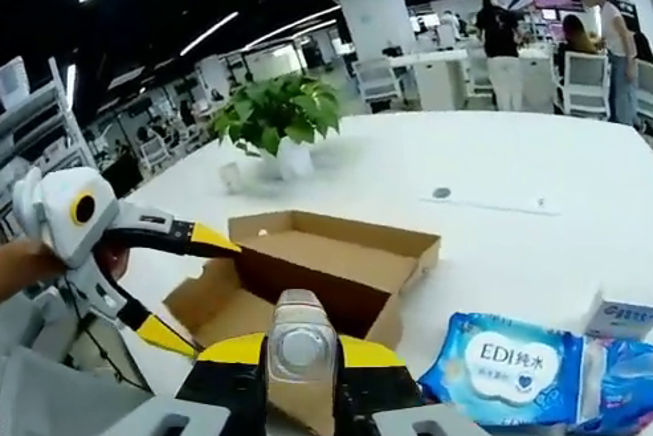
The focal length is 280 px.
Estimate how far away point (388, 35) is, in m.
4.517
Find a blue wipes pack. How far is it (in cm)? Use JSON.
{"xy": [507, 371], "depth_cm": 17.9}
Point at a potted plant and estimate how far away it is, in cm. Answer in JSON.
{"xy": [272, 117], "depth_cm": 70.2}
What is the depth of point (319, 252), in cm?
43.5
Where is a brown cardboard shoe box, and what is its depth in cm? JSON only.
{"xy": [351, 263], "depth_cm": 39.4}
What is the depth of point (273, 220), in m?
0.527
